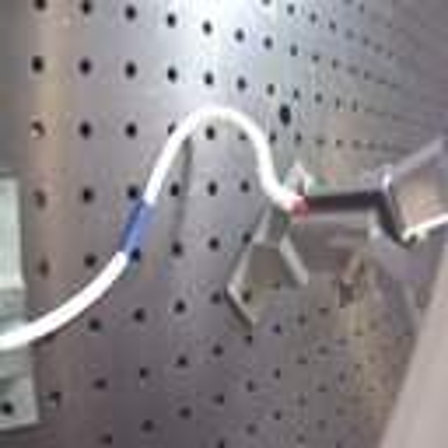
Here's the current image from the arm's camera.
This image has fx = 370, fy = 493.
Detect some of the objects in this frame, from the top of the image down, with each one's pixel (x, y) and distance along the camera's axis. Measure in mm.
gray metal bracket: [271, 260], 228 mm
white cable: [50, 323], 155 mm
gray metal bracket: [19, 407], 150 mm

